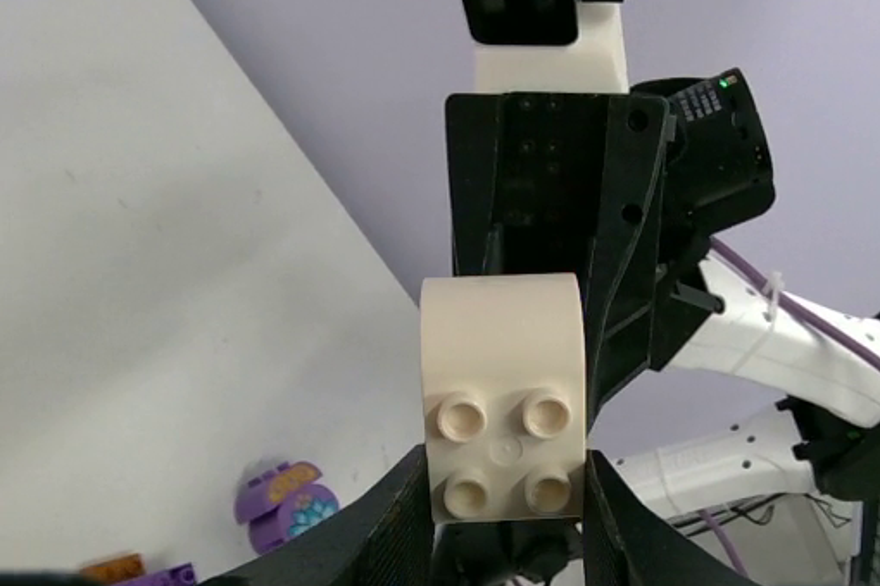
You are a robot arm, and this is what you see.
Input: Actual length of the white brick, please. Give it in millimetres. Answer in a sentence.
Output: Measured end to end, the white brick is approximately 49 millimetres.
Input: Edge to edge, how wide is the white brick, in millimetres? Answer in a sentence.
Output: The true width of the white brick is 32 millimetres.
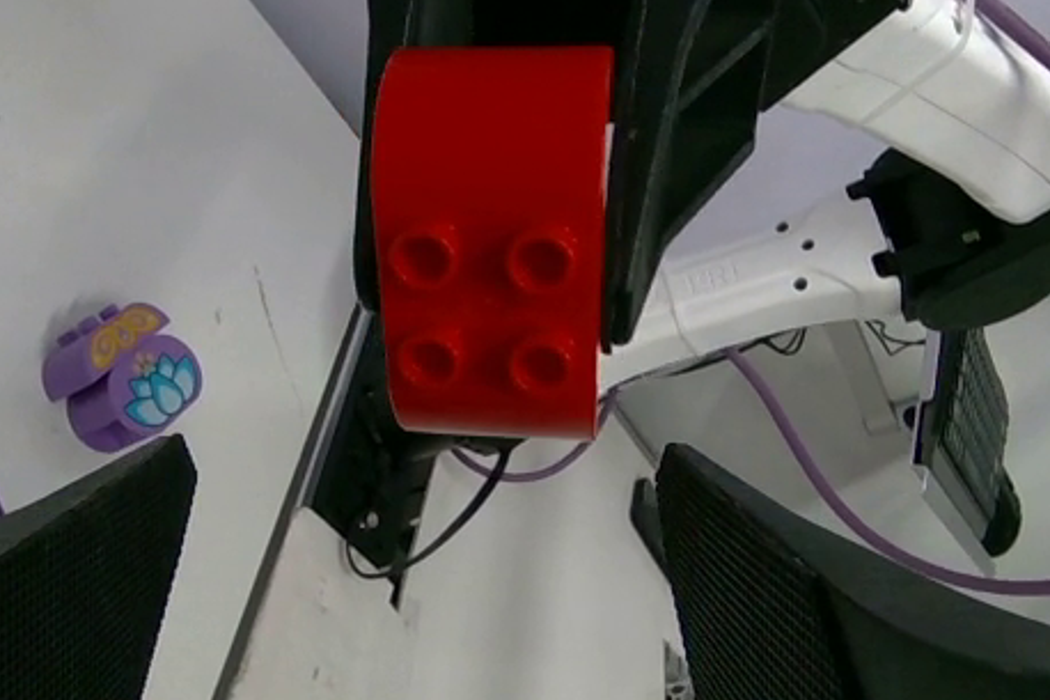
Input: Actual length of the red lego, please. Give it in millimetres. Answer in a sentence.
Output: Measured end to end, the red lego is approximately 54 millimetres.
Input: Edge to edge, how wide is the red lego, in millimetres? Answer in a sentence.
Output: The true width of the red lego is 31 millimetres.
